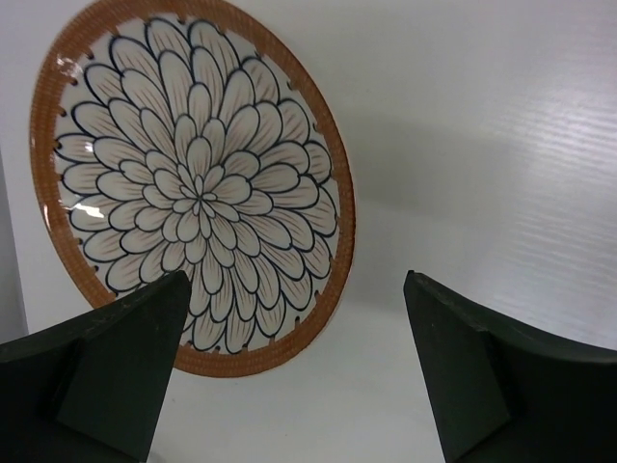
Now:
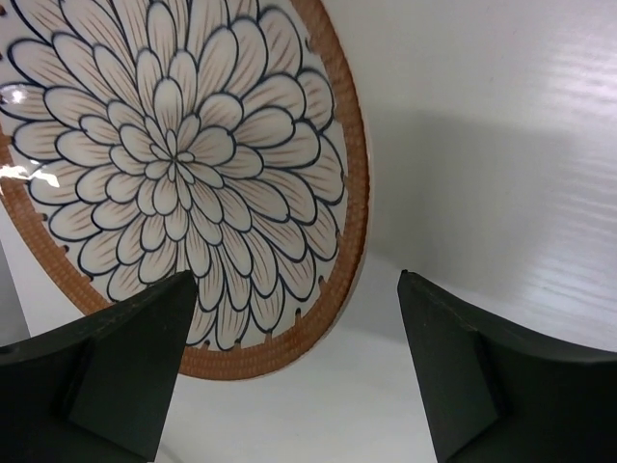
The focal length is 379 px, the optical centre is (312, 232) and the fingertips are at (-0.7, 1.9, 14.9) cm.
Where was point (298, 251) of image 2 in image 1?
[298, 272]
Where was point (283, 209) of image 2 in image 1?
[287, 239]
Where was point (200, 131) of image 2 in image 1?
[223, 178]
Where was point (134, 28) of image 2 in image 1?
[177, 99]
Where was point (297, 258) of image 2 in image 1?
[297, 278]
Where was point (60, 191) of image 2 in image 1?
[95, 220]
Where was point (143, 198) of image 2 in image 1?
[168, 227]
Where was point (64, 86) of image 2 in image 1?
[111, 137]
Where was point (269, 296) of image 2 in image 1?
[272, 308]
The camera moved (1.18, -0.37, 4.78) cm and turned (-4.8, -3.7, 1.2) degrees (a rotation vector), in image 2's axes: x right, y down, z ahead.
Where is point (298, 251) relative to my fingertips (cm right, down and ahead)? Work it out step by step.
Same point in image 1: (298, 272)
Lens distortion: small
With the camera's turn undone = (298, 272) rotated by (4.8, 3.7, -1.2) degrees = (323, 240)
Disparity in x = 323 - 298 = 25 px
Pixels from centre = 323 - 312 = 11 px
Depth = (focal length × move right - pixels from centre × move ahead) / disparity = (379 × 1.18 - 11 × 4.78) / 25 = (447.22 - 52.58) / 25 = 394.64 / 25 = 15.8 cm
Right of the camera = (x - centre x) × depth / focal length = (298 - 312) × 15.8 / 379 = -0.6 cm
Down from the camera = (y - centre y) × depth / focal length = (251 - 232) × 15.8 / 379 = 0.8 cm
From the fingertips = (right, down, depth) - fingertips = (-0.6, 0.8, 15.8) - (-0.7, 1.9, 14.9) = (0.1, -1.1, 0.9) cm
Between the fingers? maybe
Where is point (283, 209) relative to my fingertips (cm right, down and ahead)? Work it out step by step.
Same point in image 1: (287, 239)
Lens distortion: small
With the camera's turn undone = (287, 239) rotated by (4.8, 3.7, -1.2) degrees = (311, 207)
Disparity in x = 311 - 283 = 28 px
Pixels from centre = 311 - 312 = -1 px
Depth = (focal length × move right - pixels from centre × move ahead) / disparity = (379 × 1.18 - (-1) × 4.78) / 28 = (447.22 - (-4.78)) / 28 = 452 / 28 = 16.1 cm
Right of the camera = (x - centre x) × depth / focal length = (283 - 312) × 16.1 / 379 = -1.2 cm
Down from the camera = (y - centre y) × depth / focal length = (209 - 232) × 16.1 / 379 = -1.0 cm
From the fingertips = (right, down, depth) - fingertips = (-1.2, -1.0, 16.1) - (-0.7, 1.9, 14.9) = (-0.5, -2.9, 1.2) cm
Between the fingers? no
